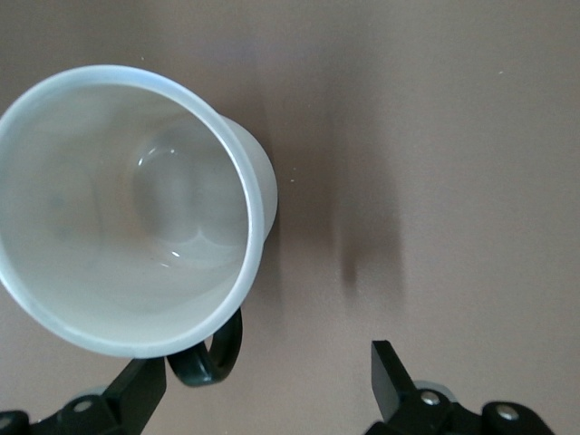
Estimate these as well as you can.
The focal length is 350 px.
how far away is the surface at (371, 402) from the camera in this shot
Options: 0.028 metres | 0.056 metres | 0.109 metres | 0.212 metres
0.212 metres
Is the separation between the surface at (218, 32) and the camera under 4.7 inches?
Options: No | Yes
No
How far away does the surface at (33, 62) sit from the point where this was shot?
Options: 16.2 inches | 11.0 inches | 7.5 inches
7.5 inches
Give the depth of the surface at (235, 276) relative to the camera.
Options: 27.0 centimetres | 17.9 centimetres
17.9 centimetres
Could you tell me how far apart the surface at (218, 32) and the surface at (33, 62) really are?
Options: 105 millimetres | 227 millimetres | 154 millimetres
105 millimetres
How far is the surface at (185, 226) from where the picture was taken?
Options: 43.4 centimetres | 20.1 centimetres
20.1 centimetres
